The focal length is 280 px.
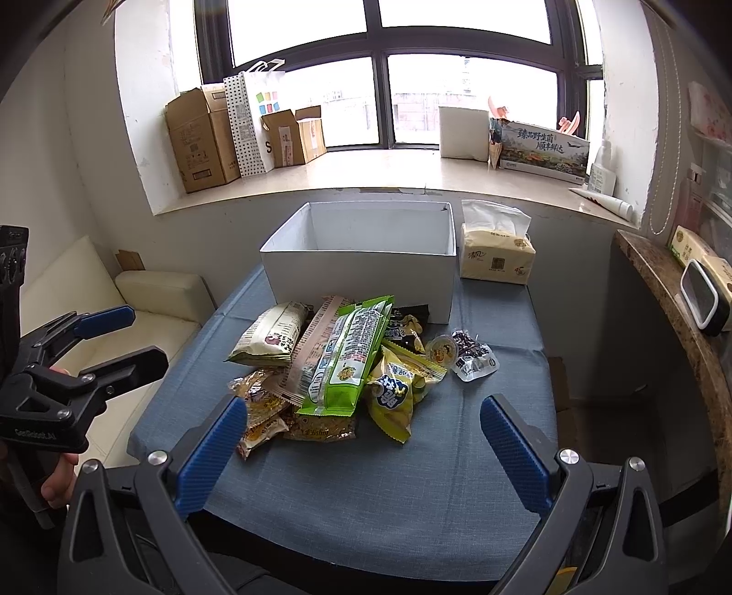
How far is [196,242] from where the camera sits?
2.614ft

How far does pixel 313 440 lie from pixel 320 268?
23.4 cm

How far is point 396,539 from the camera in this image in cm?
21.0

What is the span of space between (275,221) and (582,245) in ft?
2.50

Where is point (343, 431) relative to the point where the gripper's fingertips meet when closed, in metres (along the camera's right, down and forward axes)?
(-0.020, 0.089, 0.161)

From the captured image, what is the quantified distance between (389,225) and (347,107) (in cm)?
76.0

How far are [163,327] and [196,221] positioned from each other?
461 mm

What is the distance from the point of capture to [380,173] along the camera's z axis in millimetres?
659

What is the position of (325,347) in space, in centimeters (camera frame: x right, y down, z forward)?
(-4.1, 3.6, 32.4)

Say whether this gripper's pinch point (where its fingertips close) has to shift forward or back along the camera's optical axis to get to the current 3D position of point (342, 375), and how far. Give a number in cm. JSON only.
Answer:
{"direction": "forward", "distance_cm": 13.9}

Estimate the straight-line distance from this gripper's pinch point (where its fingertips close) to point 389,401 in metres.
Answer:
0.16

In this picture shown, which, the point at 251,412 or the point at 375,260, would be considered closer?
the point at 251,412

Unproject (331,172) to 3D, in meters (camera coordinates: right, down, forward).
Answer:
(-0.082, -0.406, 0.715)

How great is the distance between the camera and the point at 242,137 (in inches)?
30.22

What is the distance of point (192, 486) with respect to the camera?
0.205 ft

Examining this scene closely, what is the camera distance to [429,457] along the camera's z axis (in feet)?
0.90

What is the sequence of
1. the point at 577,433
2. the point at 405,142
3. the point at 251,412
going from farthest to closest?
1. the point at 405,142
2. the point at 577,433
3. the point at 251,412

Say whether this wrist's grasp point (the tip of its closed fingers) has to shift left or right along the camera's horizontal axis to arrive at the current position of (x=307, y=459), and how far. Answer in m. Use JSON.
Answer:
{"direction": "left", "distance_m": 0.061}

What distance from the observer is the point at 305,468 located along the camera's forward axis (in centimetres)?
27.6

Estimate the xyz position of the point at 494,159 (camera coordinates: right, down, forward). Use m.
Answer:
(0.389, -0.459, 0.659)

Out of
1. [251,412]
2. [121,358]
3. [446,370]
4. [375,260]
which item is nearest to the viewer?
[121,358]

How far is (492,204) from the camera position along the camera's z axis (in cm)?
43.4

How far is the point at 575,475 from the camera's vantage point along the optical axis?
54 mm

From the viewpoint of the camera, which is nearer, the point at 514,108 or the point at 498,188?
the point at 498,188

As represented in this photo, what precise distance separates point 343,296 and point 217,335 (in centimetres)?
23.7

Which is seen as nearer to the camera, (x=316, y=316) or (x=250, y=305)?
(x=316, y=316)

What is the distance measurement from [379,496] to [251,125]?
1.03 meters
